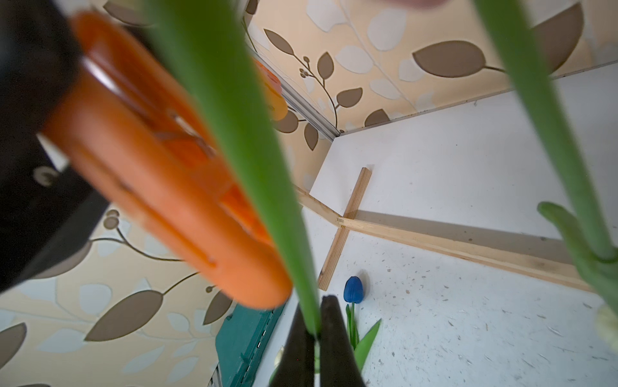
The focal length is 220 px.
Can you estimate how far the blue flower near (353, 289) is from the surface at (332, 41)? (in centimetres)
44.4 cm

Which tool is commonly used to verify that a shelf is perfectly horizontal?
A spirit level

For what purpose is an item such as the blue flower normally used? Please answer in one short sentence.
It is normally used for decoration.

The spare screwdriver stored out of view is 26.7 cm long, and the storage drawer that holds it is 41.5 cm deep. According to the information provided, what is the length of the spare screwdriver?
26.7 cm

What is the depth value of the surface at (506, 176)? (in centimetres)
29.3 cm

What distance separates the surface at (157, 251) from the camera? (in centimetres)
53.7 cm

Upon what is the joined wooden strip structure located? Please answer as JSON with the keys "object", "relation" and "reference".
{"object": "wooden strips", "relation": "on", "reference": "white surface"}

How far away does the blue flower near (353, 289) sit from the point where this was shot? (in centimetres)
36.7 cm

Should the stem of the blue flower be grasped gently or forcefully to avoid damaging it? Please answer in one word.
Gently

